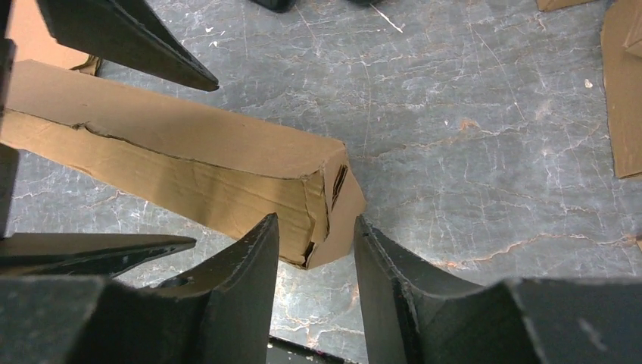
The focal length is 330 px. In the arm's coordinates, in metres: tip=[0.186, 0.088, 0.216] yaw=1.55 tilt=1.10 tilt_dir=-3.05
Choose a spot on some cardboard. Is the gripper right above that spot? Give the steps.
Cardboard: pixel (225, 167)
Going straight down, the gripper lands at: (323, 222)
Offset right in the image: about -0.038 m
Offset up in the image: about 0.023 m
Image right, in the arm's axes = (cos(yaw), sin(yaw)) = (cos(1.55), sin(1.55)) = (0.021, 1.000)
Image up, in the arm's axes = (-sin(yaw), cos(yaw)) = (-1.000, 0.021)
Move = offset right * image right + offset up * image up = -0.038 * (0.021, 1.000) + 0.023 * (-1.000, 0.021) = (-0.024, -0.038) m
Target = tip + move = (0.186, 0.088) + (-0.024, -0.038) = (0.162, 0.050) m
Distance to move = sqrt((-0.024)^2 + (-0.038)^2) = 0.045 m
Lined up (within 0.02 m)? 0.045 >= 0.02, so no
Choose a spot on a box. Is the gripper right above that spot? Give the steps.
Box: pixel (622, 64)
Going straight down, the gripper lands at: (323, 222)
Offset right in the image: about 0.256 m
Offset up in the image: about 0.157 m
Image right, in the arm's axes = (cos(yaw), sin(yaw)) = (cos(1.55), sin(1.55)) = (0.021, 1.000)
Image up, in the arm's axes = (-sin(yaw), cos(yaw)) = (-1.000, 0.021)
Move = offset right * image right + offset up * image up = 0.256 * (0.021, 1.000) + 0.157 * (-1.000, 0.021) = (-0.152, 0.259) m
Target = tip + move = (0.186, 0.088) + (-0.152, 0.259) = (0.034, 0.347) m
Distance to move = sqrt((-0.152)^2 + 0.259^2) = 0.300 m
Lined up (within 0.02 m)? 0.300 >= 0.02, so no
